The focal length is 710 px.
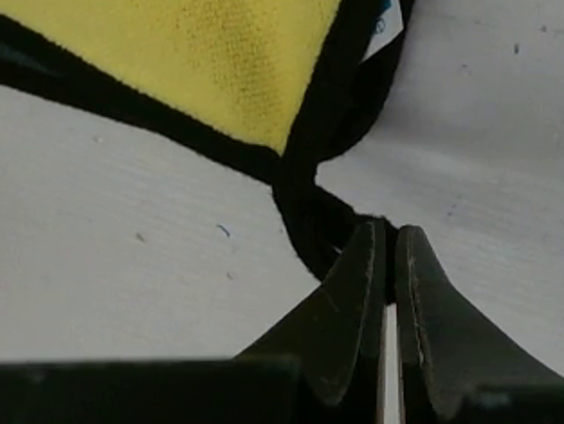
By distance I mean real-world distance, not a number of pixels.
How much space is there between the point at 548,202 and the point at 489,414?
0.534ft

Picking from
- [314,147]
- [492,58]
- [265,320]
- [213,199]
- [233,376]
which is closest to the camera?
[233,376]

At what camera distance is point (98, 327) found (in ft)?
0.91

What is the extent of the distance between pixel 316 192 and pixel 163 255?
0.228ft

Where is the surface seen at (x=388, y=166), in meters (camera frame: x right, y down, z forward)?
(0.030, -0.013, 0.195)

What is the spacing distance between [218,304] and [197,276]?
0.01 meters

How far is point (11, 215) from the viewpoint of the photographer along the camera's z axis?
0.854 ft

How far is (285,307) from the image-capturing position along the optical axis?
0.781 ft

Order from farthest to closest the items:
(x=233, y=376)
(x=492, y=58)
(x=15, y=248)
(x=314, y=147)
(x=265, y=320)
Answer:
(x=15, y=248), (x=265, y=320), (x=314, y=147), (x=492, y=58), (x=233, y=376)

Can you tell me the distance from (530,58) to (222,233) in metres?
0.11

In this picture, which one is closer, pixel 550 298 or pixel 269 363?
pixel 269 363

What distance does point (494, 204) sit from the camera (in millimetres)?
189

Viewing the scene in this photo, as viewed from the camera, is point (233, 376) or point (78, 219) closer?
point (233, 376)

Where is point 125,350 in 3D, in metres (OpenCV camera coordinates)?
(-0.056, 0.051, 0.279)

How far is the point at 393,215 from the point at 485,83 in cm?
5.0

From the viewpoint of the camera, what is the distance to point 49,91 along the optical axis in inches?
8.66

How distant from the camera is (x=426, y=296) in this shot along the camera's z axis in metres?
0.10

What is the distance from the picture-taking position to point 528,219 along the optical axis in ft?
0.61

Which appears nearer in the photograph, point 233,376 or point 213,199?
point 233,376

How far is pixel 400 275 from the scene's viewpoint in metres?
0.12

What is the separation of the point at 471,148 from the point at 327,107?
1.56 inches

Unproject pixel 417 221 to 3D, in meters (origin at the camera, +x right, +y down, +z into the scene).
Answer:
(0.039, 0.003, 0.201)

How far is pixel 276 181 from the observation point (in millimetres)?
204
